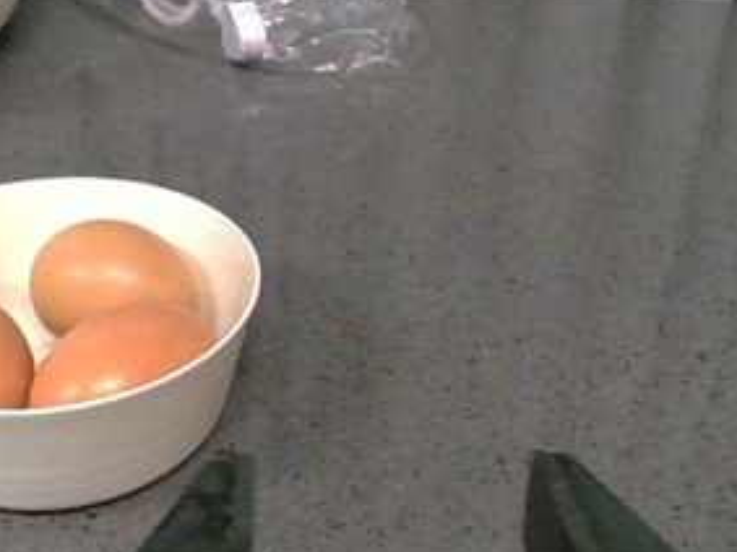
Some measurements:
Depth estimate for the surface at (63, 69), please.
Somewhere near 0.547 m.
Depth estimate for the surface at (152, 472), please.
Somewhere near 0.277 m.
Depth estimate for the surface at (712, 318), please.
Somewhere near 0.374 m.
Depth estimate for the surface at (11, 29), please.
Somewhere near 0.595 m.
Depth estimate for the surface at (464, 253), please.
Somewhere near 0.403 m.
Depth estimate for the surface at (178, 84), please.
Somewhere near 0.534 m.
